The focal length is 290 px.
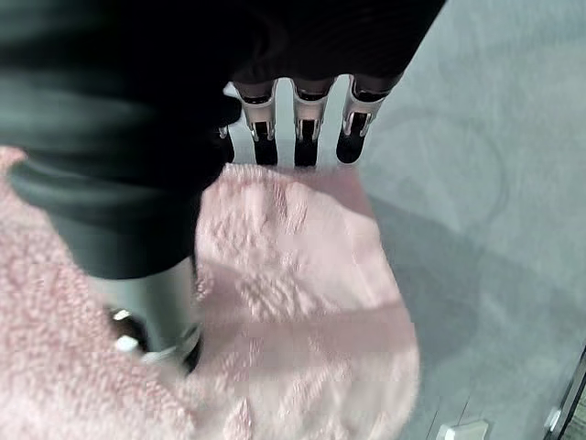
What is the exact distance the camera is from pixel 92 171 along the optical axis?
48mm

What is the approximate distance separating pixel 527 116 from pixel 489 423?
367 mm

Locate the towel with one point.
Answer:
(303, 303)

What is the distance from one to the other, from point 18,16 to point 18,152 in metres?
0.097

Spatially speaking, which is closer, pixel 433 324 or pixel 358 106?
pixel 358 106

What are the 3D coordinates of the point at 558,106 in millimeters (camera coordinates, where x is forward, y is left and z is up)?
(293, -285, 129)

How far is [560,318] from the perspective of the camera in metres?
0.383

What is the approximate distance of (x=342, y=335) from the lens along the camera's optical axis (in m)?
0.142

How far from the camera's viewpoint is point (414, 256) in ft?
0.843

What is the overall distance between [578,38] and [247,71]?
406 millimetres

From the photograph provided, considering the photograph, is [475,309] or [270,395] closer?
[270,395]

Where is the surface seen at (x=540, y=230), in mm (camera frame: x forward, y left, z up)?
(324, -293, 3)

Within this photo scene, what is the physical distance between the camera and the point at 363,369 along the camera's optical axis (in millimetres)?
140

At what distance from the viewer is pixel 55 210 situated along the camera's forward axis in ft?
0.162

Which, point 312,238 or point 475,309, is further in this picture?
point 475,309

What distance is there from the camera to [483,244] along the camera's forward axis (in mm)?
291

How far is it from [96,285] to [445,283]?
0.300 m

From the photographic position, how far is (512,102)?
0.264 m
